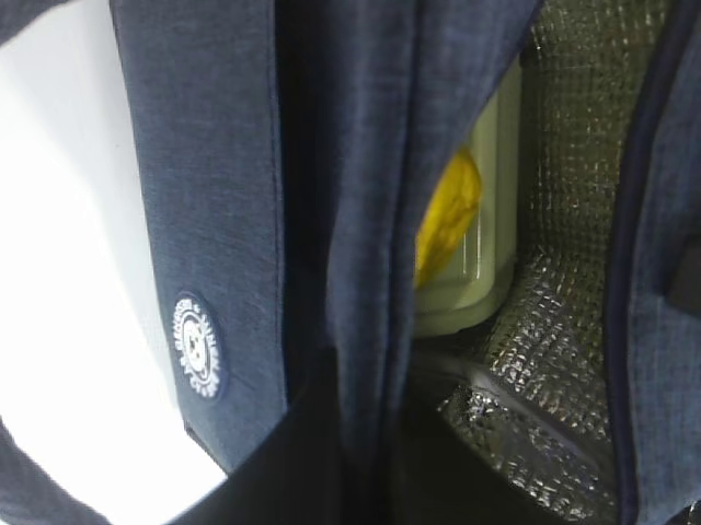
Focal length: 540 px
pixel x=66, y=377 camera distance (inches) = 9
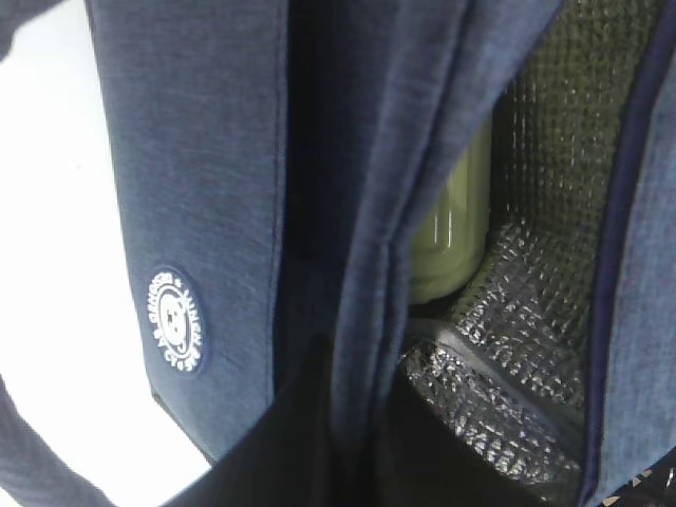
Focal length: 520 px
pixel x=329, y=383 camera distance (inches) = 4
